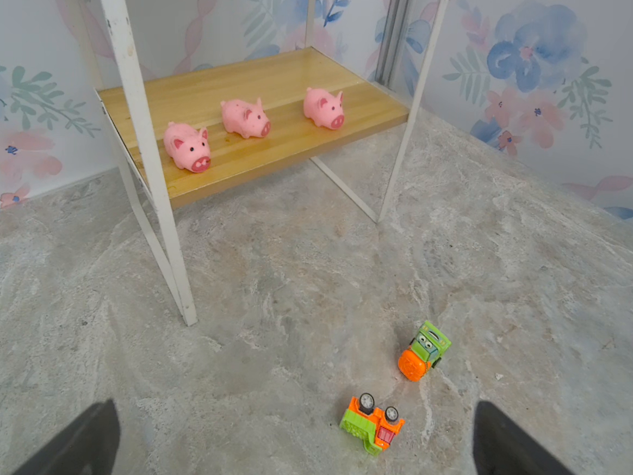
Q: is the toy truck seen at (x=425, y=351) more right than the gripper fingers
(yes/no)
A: Yes.
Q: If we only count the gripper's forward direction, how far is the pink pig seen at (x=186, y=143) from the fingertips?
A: Around 22.7 cm forward.
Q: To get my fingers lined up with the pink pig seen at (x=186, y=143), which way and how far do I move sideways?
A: That's 8.2 cm to the left.
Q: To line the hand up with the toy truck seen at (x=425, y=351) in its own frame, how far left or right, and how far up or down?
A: Go 12.8 cm to the right and 17.7 cm down.
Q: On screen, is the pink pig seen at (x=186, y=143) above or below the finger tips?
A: The pink pig seen at (x=186, y=143) appears above the finger tips in the photo.
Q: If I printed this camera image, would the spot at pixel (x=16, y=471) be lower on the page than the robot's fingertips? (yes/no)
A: Yes.
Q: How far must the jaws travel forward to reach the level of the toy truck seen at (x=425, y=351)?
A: Something like 18.9 cm.
